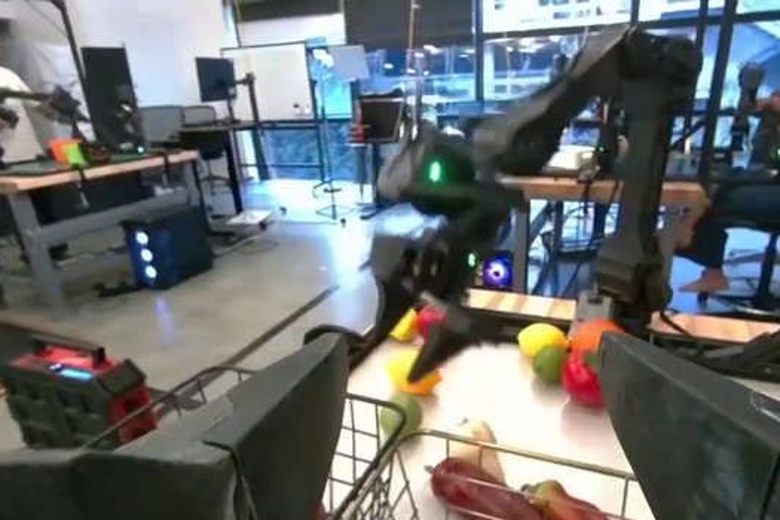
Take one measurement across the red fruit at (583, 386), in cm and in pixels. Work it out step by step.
Real size ≈ 6.4 cm
Opposite edges: (566, 360), (597, 407)
Size in pixels = sqrt((597 - 566)^2 + (407 - 360)^2) = 56 px
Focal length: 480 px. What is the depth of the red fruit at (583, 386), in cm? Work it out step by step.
Depth = focal length * real size / size in pixels = 480 * 6.4 / 56 = 54.9 cm
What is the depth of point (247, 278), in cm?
346.8
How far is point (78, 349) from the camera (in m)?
1.751
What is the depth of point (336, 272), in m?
3.495
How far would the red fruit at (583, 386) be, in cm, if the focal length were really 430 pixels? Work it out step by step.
Depth = focal length * real size / size in pixels = 430 * 6.4 / 56 = 49.1 cm
